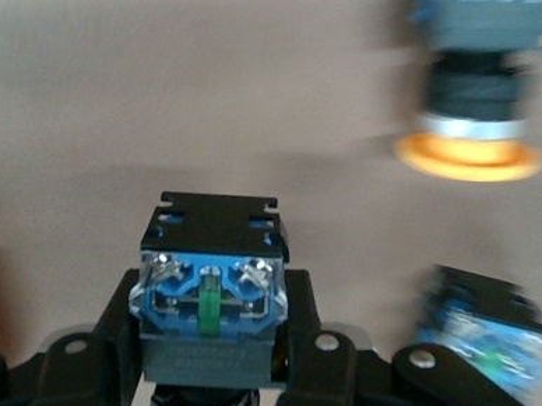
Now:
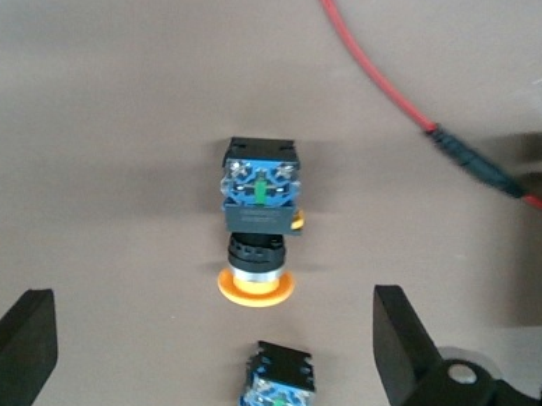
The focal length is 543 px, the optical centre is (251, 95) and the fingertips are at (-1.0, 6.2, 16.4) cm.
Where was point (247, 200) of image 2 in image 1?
out of view
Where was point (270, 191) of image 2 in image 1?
out of view
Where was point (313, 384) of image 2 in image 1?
out of view
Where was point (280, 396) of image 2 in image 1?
[490, 345]
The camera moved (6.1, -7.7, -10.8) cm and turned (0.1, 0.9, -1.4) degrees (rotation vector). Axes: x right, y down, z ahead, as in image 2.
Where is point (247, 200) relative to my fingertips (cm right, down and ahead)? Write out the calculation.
Match in image 1: out of view, so can't triangulate
Estimated depth ≈ 25.4 cm
Right of the camera = (x - centre x) * depth / focal length = (247 - 251) * 25.4 / 543 = -0.2 cm
Down from the camera = (y - centre y) * depth / focal length = (200 - 95) * 25.4 / 543 = 4.9 cm
Offset = (right, down, depth) - fingertips = (-0.2, 4.9, 25.4) - (-1.0, 6.2, 16.4) = (0.8, -1.3, 9.0) cm
Would the fingertips close on that exact spot? no
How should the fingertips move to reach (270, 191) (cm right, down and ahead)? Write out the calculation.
Match in image 1: out of view, so can't triangulate
Estimated depth ≈ 25.3 cm
Right of the camera = (x - centre x) * depth / focal length = (270 - 251) * 25.3 / 543 = 0.9 cm
Down from the camera = (y - centre y) * depth / focal length = (191 - 95) * 25.3 / 543 = 4.5 cm
Offset = (right, down, depth) - fingertips = (0.9, 4.5, 25.3) - (-1.0, 6.2, 16.4) = (1.9, -1.7, 8.9) cm
Would the fingertips close on that exact spot? no
